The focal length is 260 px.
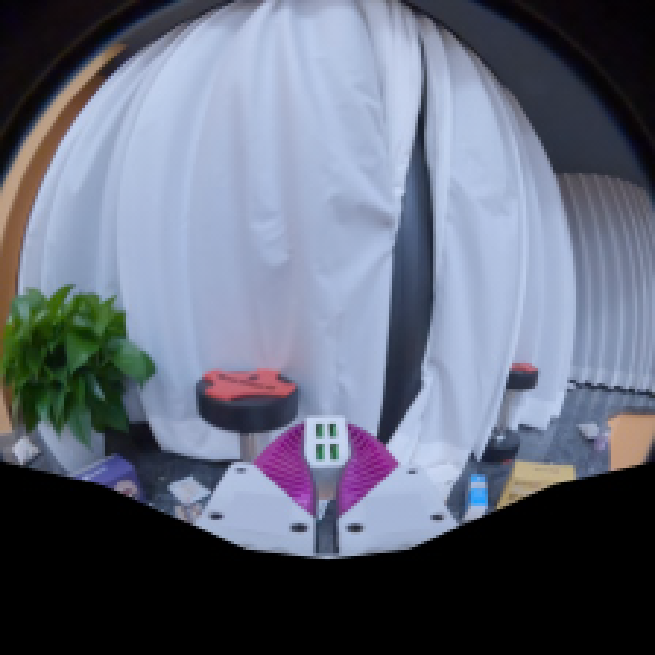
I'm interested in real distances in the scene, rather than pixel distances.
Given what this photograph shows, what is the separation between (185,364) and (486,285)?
562 mm

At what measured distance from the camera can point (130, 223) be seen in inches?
11.75

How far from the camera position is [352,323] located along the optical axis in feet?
1.270

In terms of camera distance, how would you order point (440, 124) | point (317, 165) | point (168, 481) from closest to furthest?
point (317, 165)
point (440, 124)
point (168, 481)

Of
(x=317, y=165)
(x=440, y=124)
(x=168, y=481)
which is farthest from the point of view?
(x=168, y=481)

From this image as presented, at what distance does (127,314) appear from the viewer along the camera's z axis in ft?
1.118

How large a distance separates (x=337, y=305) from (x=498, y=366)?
35.4 cm

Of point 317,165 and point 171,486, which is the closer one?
point 317,165

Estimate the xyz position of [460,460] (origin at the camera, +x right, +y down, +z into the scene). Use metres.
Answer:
(0.277, 0.280, 0.427)

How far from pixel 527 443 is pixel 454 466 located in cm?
42.7

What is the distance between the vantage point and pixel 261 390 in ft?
1.127

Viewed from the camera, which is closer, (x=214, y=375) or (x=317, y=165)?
(x=317, y=165)

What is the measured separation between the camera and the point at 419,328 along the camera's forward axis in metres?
0.434

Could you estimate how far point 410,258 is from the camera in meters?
0.419

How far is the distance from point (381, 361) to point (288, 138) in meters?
0.372

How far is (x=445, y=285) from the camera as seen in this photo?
42.4cm

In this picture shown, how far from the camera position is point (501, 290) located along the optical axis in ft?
1.274

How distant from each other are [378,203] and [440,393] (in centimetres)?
34.6

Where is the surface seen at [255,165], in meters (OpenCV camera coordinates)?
(-0.103, -0.231, 0.303)

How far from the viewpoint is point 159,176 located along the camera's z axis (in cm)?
29.6

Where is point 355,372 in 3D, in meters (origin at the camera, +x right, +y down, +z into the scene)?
(0.044, 0.075, 0.410)

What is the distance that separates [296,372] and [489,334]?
0.352 m

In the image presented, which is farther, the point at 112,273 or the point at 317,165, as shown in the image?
the point at 112,273
